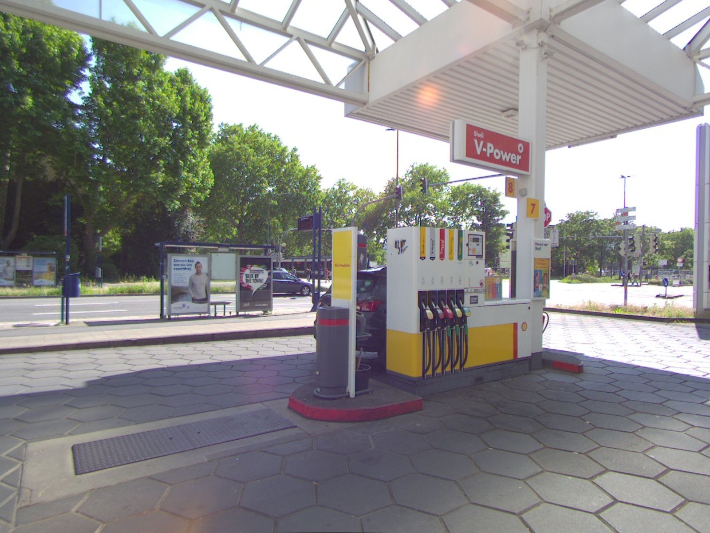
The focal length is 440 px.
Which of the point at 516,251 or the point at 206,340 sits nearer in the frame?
the point at 516,251

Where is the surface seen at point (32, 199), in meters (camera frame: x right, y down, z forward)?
(-29.61, -5.89, 38.83)

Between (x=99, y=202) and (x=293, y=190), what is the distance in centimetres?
2536

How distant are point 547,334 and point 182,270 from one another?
1050 cm

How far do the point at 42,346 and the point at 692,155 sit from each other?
746 inches

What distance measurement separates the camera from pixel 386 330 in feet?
17.7

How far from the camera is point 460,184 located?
71251mm

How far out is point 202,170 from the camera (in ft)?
141

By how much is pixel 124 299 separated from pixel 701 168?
23075 millimetres

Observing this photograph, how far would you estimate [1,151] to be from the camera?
3053cm

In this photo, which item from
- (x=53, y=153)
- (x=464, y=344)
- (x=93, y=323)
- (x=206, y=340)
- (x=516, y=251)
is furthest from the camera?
(x=53, y=153)

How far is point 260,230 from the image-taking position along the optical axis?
60.0 meters

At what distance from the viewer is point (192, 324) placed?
1127 cm

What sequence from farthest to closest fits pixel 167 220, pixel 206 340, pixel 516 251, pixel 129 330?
pixel 167 220 > pixel 129 330 > pixel 206 340 > pixel 516 251

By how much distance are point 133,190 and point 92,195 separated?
5397 mm

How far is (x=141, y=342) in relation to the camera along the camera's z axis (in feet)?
27.3

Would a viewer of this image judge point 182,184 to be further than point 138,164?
Yes

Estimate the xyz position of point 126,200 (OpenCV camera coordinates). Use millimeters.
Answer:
(-21353, -5946, 39967)

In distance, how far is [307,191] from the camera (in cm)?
5967

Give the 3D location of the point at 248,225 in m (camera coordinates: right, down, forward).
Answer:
(-14.79, -5.39, 59.99)

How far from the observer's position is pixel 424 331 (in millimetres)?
5218

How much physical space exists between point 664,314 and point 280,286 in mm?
18322

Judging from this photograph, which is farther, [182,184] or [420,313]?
[182,184]
